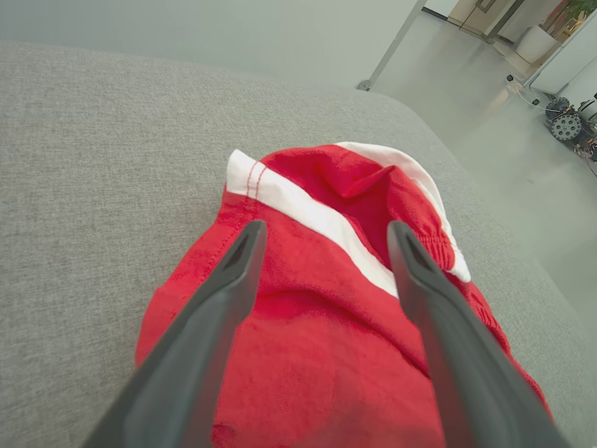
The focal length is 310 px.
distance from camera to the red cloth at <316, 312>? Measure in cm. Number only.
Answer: 13.0
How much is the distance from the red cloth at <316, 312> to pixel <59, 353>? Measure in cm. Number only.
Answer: 10.4
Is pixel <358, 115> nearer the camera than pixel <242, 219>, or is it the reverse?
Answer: pixel <242, 219>
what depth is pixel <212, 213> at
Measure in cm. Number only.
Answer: 18.7
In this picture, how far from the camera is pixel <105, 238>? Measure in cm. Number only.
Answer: 15.4
